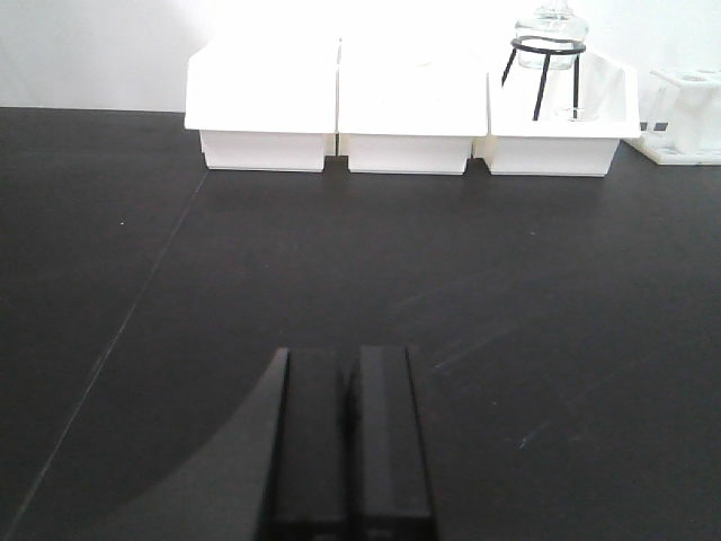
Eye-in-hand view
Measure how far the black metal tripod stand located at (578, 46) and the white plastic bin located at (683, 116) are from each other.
18.7 cm.
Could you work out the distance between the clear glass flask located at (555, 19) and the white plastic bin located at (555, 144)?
13.0 cm.
